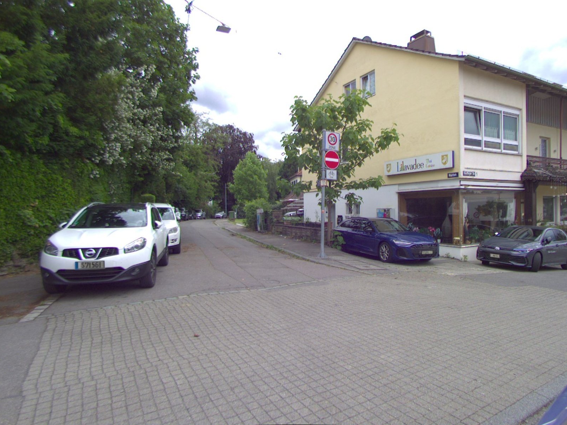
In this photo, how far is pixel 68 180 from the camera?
948 cm

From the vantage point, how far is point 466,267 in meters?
10.6

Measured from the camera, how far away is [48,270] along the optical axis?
19.6 feet

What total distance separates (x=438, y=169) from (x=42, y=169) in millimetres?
12714

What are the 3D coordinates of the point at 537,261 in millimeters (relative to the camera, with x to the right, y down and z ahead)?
(7963, 1477, 10713)

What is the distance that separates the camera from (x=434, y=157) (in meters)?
13.4

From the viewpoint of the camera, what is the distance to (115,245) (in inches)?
241

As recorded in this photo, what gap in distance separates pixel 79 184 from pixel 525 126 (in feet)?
55.0

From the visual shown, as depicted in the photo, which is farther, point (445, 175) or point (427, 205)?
point (427, 205)

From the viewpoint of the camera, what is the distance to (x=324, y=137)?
11293 mm

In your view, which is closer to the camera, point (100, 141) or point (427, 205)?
point (100, 141)

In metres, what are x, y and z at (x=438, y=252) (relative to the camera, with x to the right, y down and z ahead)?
(4.99, 1.24, 11.10)

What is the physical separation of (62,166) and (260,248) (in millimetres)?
6918

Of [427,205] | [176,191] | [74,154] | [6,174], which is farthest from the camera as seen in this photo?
[176,191]

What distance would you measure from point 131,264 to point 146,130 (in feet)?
27.1

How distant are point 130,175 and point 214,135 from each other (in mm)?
44364

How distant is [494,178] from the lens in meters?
13.6

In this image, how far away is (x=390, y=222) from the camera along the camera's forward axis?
1361 centimetres

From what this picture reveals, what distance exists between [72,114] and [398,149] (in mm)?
12046

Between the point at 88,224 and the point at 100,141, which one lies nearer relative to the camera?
the point at 88,224

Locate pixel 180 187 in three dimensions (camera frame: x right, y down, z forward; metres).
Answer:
(-11.52, -2.69, 40.21)

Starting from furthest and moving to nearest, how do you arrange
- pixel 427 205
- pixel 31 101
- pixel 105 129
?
1. pixel 427 205
2. pixel 105 129
3. pixel 31 101

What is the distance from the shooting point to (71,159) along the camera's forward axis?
973cm
